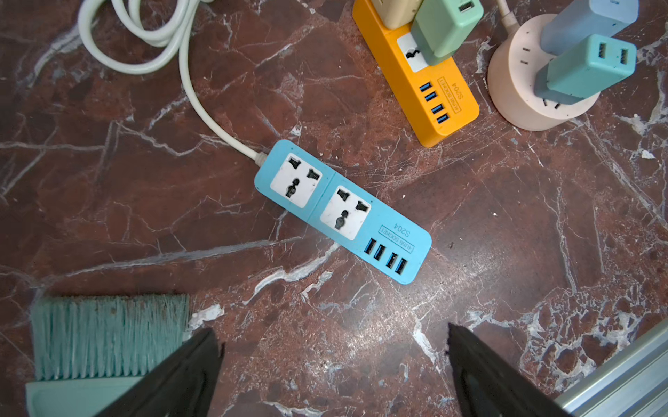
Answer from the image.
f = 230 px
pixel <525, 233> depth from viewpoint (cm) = 24.4
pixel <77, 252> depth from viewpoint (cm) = 20.9
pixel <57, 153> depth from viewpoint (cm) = 21.3
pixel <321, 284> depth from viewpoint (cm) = 22.4
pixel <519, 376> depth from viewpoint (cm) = 6.8
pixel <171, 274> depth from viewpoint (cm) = 21.4
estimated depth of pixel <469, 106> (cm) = 21.5
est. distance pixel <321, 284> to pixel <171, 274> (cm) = 13.9
